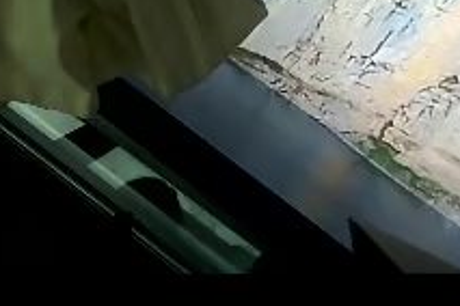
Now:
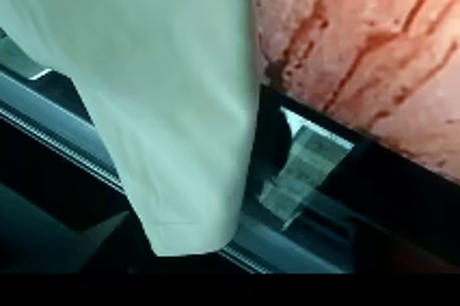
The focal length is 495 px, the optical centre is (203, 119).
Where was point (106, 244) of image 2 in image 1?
on the gripper
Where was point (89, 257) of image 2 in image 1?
on the gripper
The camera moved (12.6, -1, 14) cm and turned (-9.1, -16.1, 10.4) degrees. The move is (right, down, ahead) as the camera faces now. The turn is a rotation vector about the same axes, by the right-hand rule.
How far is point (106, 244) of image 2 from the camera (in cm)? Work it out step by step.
Match in image 1: it moves with the camera, so can't triangulate
Depth by eye ≈ 13.7 cm
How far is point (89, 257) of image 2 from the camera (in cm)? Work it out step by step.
Match in image 1: it moves with the camera, so can't triangulate
Depth by eye ≈ 12.5 cm
